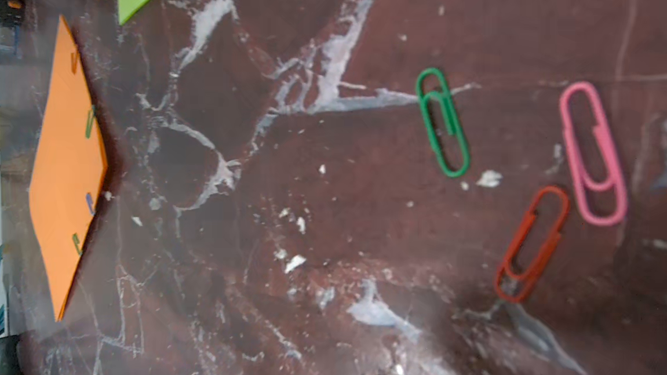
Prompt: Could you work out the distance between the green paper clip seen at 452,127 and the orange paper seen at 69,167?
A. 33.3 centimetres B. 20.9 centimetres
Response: A. 33.3 centimetres

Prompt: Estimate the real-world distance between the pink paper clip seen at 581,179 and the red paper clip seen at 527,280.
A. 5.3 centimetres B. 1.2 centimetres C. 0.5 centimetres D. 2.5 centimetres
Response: D. 2.5 centimetres

